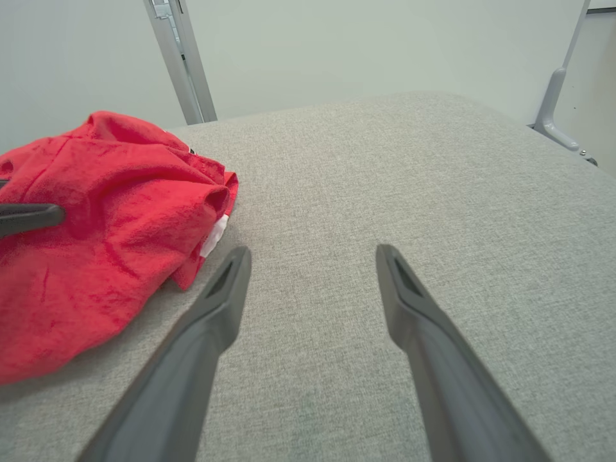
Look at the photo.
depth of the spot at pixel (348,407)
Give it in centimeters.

15

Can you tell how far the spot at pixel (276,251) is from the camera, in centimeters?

21

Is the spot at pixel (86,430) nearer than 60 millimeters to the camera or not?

no

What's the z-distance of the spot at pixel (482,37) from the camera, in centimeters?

73

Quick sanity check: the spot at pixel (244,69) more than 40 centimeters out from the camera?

yes

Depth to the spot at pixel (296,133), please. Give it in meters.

0.35

